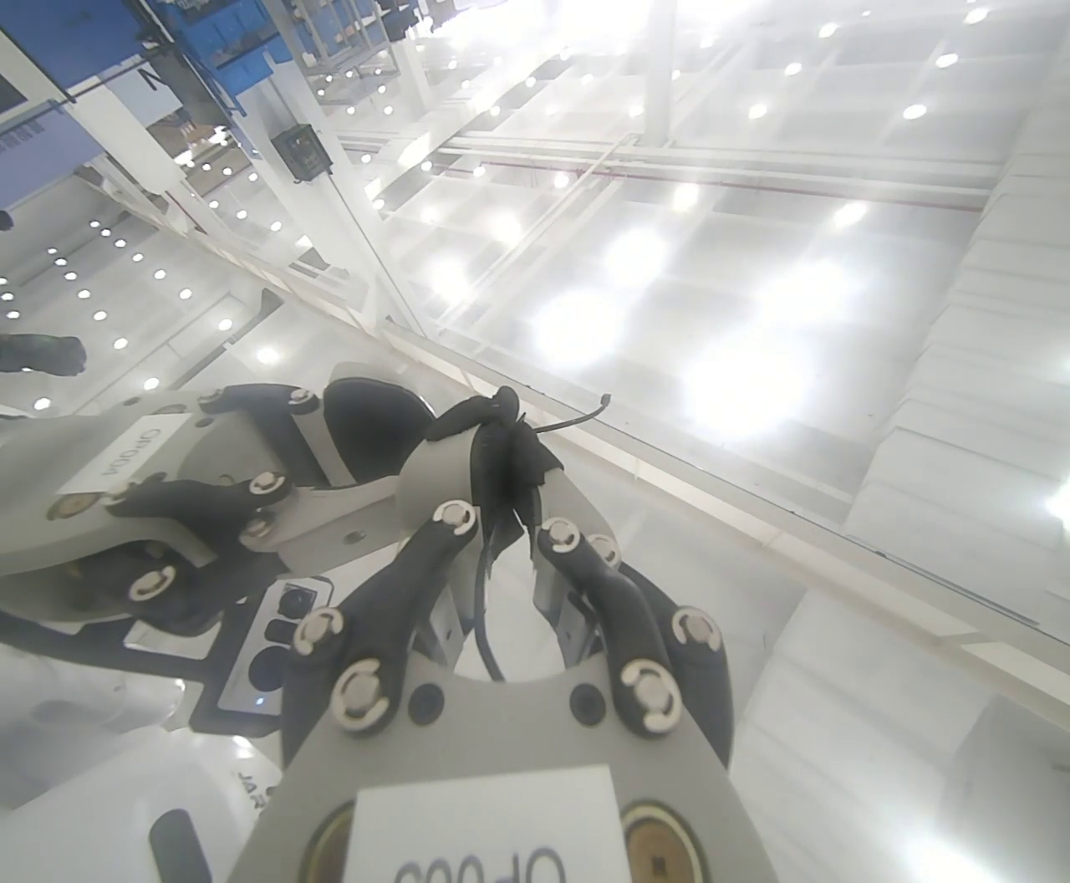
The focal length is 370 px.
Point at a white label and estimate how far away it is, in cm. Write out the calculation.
Position in the image: (552, 826)
Endpoints: (354, 824), (620, 824)
Size in pixels = 620 − 354 = 266 px
Physical size ≈ 3.6 cm
Distance = focal length × physical size ÷ size in pixels = 370 × 3.6 ÷ 266 = 5.0 cm
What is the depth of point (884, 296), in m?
2.869
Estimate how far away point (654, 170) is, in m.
3.969
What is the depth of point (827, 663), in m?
2.314
